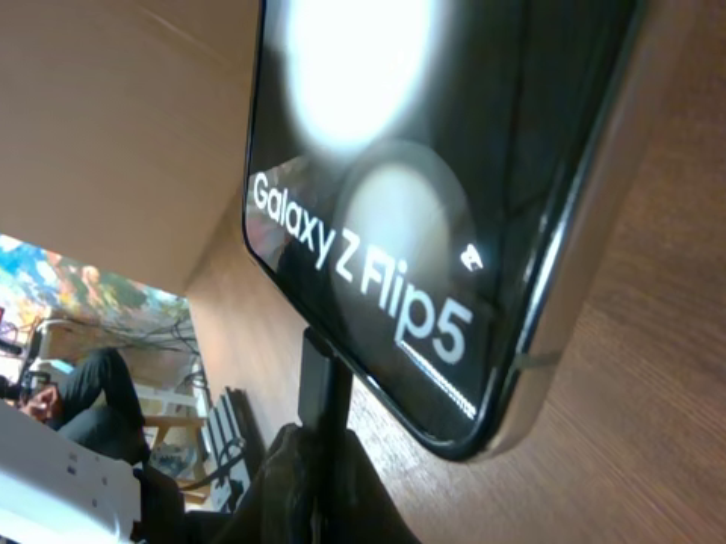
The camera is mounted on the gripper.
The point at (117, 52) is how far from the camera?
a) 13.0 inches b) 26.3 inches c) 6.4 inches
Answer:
b
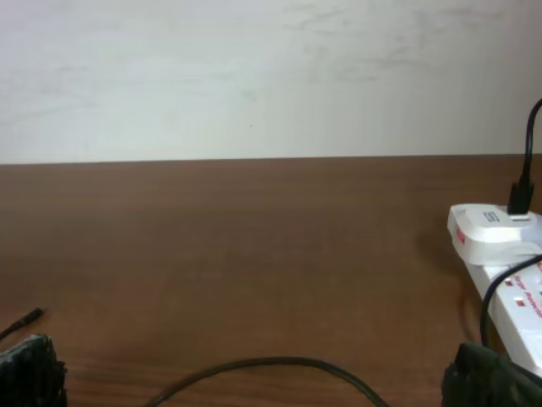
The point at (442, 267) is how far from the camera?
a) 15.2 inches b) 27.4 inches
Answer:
a
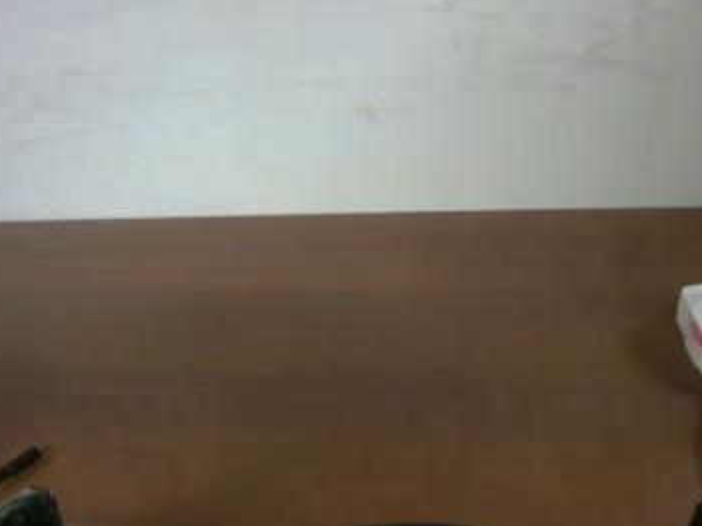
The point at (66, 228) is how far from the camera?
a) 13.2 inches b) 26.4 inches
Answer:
b
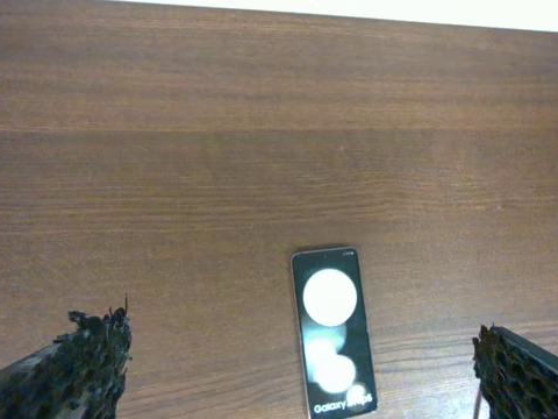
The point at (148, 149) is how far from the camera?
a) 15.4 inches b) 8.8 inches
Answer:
a
